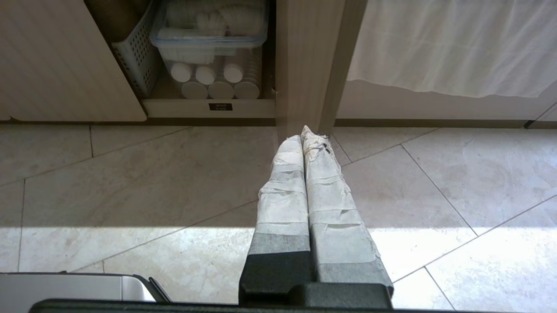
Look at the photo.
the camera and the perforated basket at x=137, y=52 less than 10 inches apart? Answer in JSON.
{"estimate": false}
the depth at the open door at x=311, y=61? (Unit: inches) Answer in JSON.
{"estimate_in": 11.8}
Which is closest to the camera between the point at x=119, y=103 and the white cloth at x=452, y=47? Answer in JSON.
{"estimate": "white cloth at x=452, y=47"}
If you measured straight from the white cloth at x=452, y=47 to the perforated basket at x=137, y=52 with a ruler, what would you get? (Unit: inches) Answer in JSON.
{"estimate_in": 33.5}
